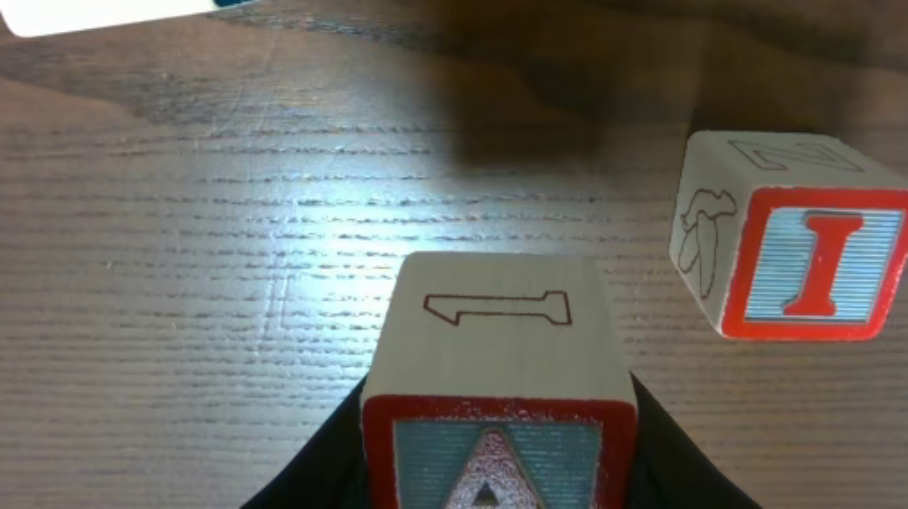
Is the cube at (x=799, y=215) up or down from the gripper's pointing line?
Up.

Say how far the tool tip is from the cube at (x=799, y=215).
Around 6.0 centimeters.

